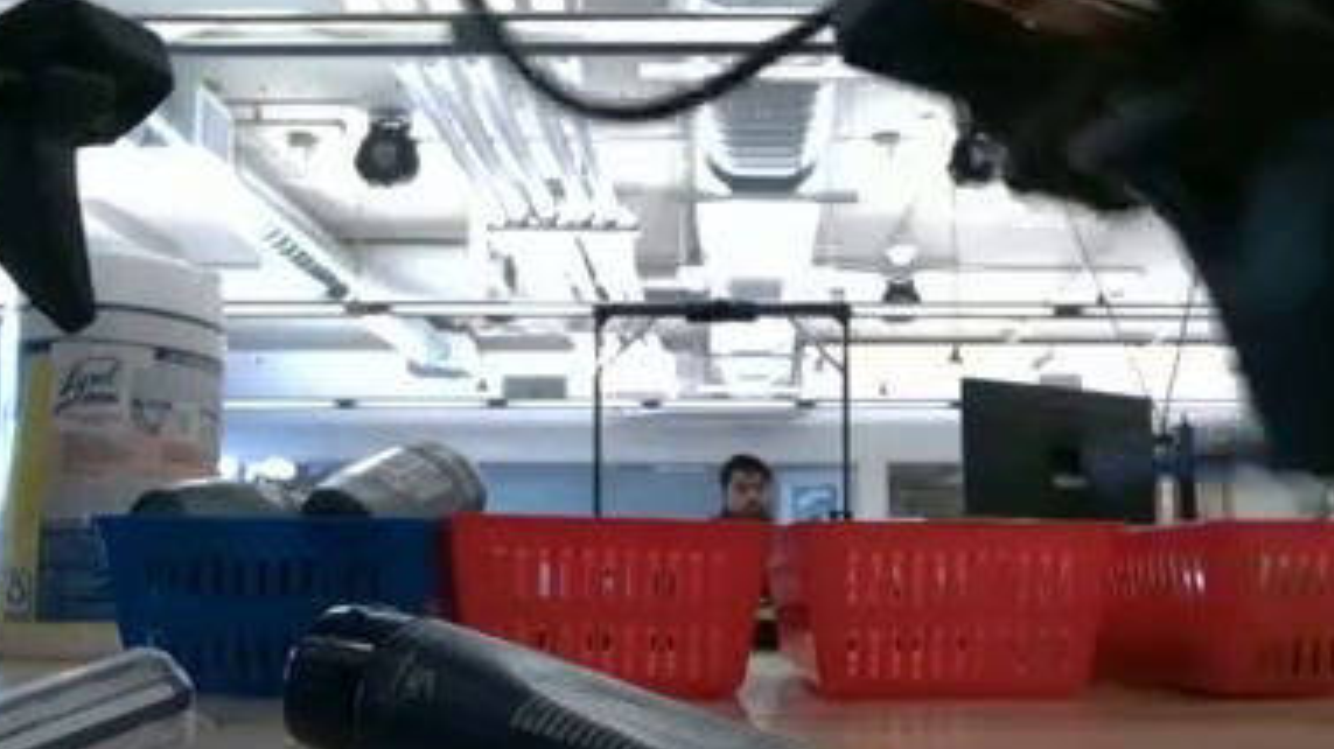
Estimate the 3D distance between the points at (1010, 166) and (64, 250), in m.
0.26
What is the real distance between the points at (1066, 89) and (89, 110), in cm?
29.3
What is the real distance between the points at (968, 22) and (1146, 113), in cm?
4.1
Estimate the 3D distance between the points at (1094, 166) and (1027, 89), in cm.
4.7
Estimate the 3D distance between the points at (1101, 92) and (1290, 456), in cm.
10.3
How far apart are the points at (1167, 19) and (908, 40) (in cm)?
4.7
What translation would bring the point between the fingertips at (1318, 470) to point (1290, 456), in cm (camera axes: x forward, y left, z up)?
-0.1, 0.6, 0.3
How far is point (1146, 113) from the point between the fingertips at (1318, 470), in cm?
7.4
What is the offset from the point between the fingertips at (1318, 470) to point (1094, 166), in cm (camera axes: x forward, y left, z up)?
2.1, 3.5, 6.2
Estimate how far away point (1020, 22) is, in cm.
25.9
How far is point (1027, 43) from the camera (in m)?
0.26
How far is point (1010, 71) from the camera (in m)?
0.27
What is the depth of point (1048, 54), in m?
0.26
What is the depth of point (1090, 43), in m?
0.23
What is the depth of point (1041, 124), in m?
0.27
